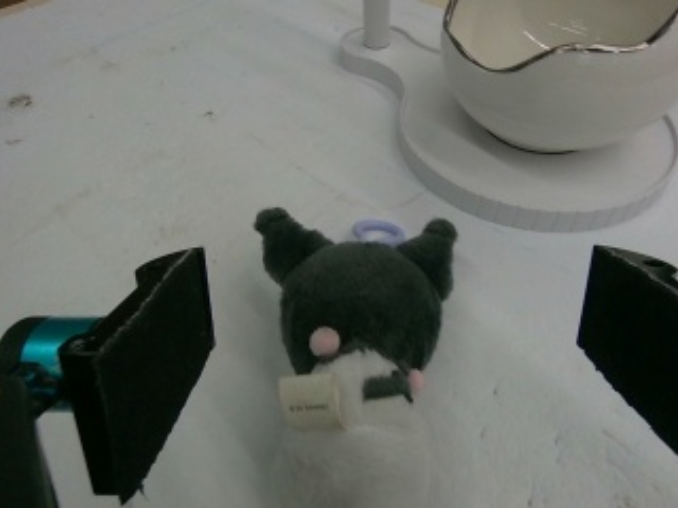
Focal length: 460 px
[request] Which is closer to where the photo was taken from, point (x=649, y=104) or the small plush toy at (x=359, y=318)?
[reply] The small plush toy at (x=359, y=318) is closer to the camera.
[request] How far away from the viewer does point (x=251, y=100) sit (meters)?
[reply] Depth: 0.338 m.
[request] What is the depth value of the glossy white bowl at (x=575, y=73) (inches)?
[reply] About 7.9 in.
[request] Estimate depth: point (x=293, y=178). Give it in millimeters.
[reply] The camera is 279 mm from point (x=293, y=178).
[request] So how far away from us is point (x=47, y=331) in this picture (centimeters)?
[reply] Estimated at 7.4 cm.
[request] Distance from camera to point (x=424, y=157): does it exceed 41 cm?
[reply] No.
